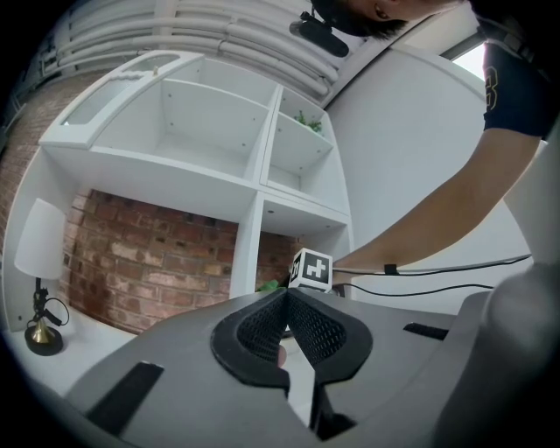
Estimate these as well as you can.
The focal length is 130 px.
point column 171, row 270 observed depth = 14.2 inches
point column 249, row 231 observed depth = 9.6 inches
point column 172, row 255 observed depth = 14.7 inches
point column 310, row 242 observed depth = 19.9 inches
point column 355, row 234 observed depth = 27.5 inches
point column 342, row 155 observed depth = 35.1 inches
